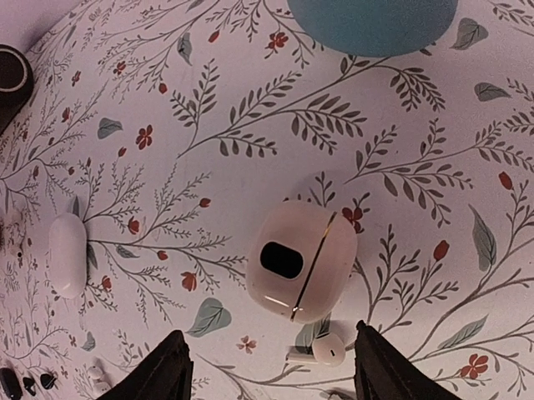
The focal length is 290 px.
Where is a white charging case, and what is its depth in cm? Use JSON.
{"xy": [301, 260], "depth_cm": 11.4}
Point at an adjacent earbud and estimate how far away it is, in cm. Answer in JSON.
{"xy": [323, 352], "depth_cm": 11.8}
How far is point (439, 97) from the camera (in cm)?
12.2
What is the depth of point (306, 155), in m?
0.14
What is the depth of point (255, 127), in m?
0.15
